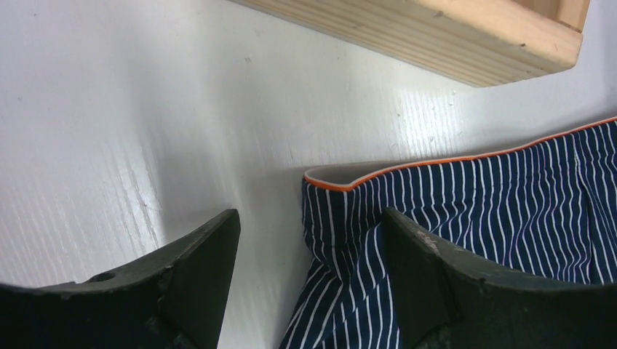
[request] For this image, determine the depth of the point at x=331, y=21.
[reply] 142 mm
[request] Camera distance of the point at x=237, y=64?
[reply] 147 mm
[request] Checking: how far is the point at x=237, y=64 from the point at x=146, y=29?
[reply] 40 mm
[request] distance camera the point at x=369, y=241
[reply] 156 mm
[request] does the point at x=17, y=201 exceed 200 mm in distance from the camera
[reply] Nope
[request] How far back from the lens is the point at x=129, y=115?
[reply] 137 mm
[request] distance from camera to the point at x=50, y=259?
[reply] 133 mm
